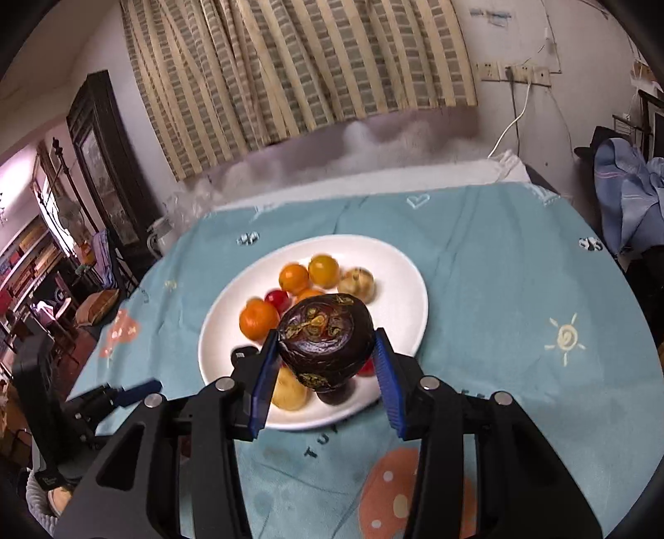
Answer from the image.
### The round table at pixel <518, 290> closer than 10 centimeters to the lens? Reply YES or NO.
NO

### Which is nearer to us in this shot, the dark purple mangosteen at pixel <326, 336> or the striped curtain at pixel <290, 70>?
dark purple mangosteen

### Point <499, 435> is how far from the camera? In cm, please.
4.7

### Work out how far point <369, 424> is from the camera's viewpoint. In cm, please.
17.9

